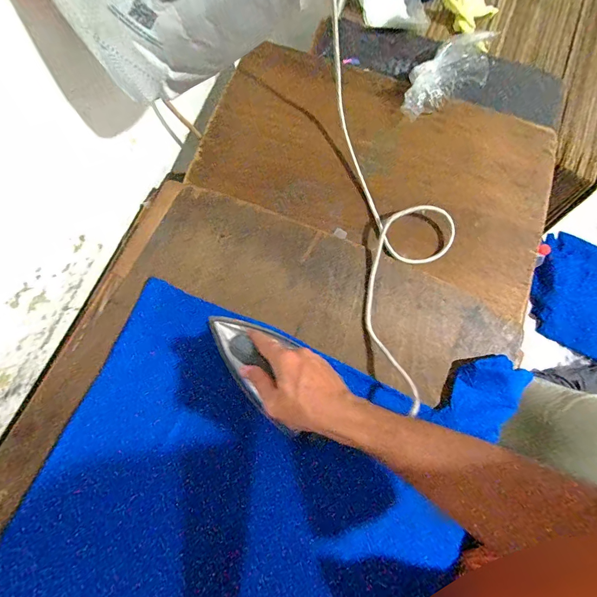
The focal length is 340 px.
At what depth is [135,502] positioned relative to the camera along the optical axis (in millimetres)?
476

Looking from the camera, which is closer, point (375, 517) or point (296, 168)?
point (375, 517)

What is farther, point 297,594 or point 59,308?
point 59,308

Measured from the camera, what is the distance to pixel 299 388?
1.149 feet

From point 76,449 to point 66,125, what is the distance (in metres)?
0.417

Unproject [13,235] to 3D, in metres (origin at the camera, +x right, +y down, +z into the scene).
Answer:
(-0.324, -0.071, 0.390)

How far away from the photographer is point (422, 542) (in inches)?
17.45

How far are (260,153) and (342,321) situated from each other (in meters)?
0.315

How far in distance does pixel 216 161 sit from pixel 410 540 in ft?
2.062

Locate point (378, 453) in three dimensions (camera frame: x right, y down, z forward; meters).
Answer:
(0.074, 0.143, 0.318)

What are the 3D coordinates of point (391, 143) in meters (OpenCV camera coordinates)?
(0.154, -0.255, 0.566)

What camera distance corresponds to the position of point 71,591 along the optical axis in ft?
1.402

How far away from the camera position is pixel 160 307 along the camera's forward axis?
0.520 meters

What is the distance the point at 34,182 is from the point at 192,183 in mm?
223

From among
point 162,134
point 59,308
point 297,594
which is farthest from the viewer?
point 162,134

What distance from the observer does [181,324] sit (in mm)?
523

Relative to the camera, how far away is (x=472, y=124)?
1.857 feet

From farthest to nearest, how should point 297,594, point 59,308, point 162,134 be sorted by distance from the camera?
1. point 162,134
2. point 59,308
3. point 297,594

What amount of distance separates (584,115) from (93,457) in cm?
96.7

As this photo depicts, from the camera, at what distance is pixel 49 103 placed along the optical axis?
0.364 meters

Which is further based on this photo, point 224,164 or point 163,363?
point 224,164

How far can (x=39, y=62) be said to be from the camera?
33.5 cm

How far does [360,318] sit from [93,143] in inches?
16.95
